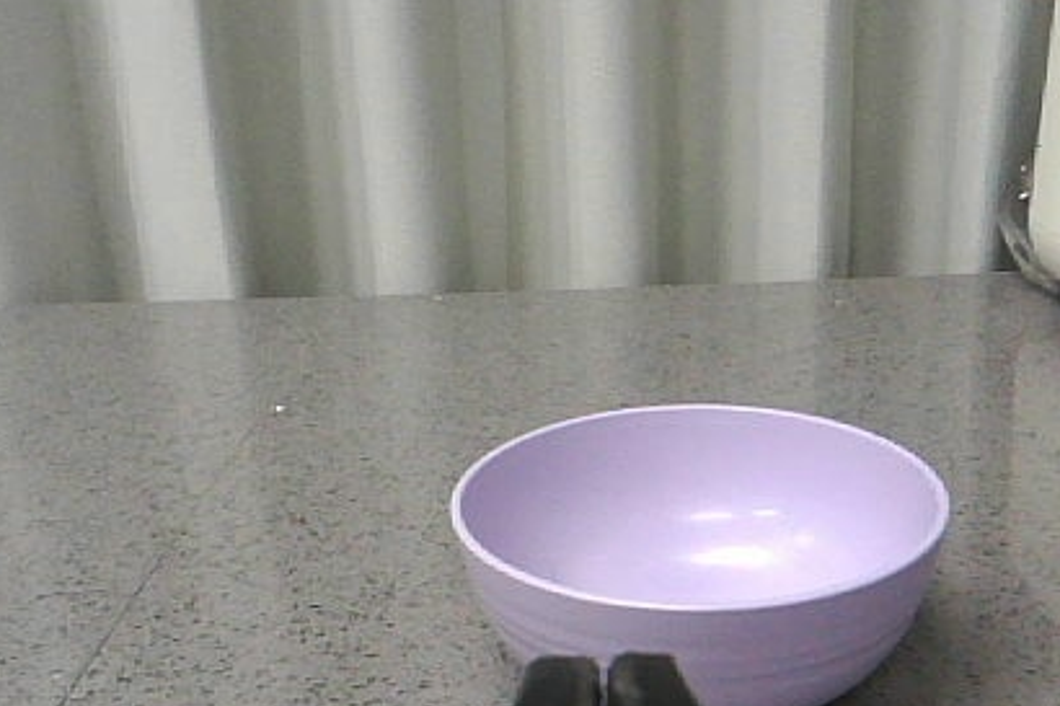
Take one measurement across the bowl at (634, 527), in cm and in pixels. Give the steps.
Physical size ~ 12.9 cm
Edge pixels: (466, 471), (910, 619)
Size in pixels = sqrt((910 - 466)**2 + (619 - 471)**2) = 468 px
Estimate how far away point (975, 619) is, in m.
0.39
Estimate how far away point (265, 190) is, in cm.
78.9
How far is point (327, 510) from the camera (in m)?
0.49
